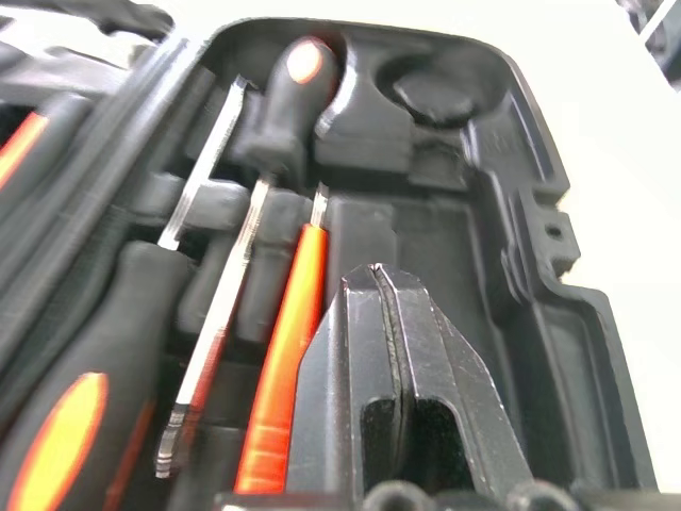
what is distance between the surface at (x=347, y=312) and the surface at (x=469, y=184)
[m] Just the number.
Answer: 0.098
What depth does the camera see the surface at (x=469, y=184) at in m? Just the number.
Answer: 0.150
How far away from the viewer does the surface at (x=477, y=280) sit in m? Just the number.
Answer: 0.134
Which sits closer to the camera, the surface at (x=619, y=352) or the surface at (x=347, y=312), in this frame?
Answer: surface at (x=347, y=312)
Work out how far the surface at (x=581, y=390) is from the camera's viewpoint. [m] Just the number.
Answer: 0.095
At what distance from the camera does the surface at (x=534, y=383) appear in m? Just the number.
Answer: 0.105
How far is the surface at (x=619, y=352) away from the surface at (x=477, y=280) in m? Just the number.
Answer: 0.046
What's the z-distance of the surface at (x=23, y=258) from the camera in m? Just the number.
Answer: 0.106
